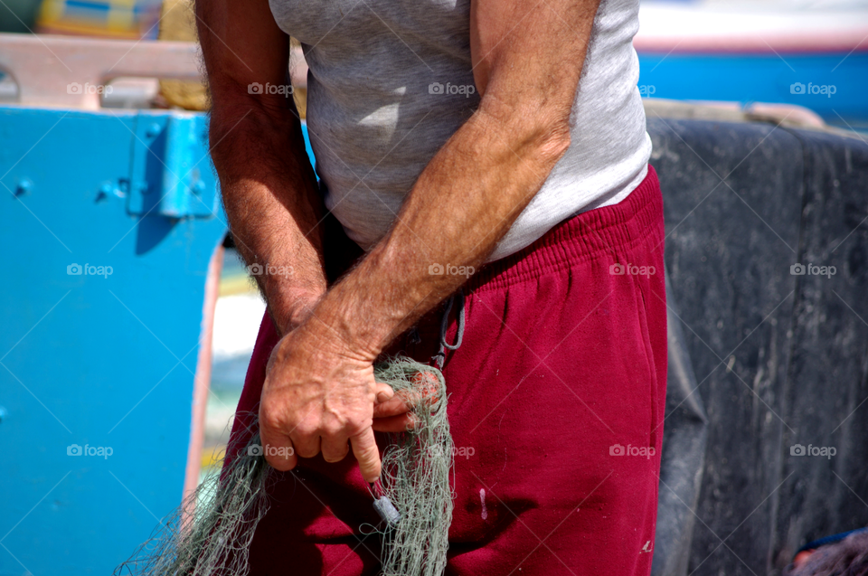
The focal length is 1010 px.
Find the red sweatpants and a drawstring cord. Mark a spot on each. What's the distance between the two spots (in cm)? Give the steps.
Red sweatpants: pixel (518, 416), depth ≈ 87.4 cm
Drawstring cord: pixel (446, 327), depth ≈ 88.4 cm
Offset across the image ≈ 9.9 cm
Depth offset = 88.4 - 87.4 = 1.0 cm
Straight-line distance = sqrt(offset across the image^2 + depth offset^2) = sqrt(9.9^2 + 1.0^2) = 10.0 cm
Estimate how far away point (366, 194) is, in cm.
90.7
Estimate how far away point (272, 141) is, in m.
0.980
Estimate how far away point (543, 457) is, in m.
0.868
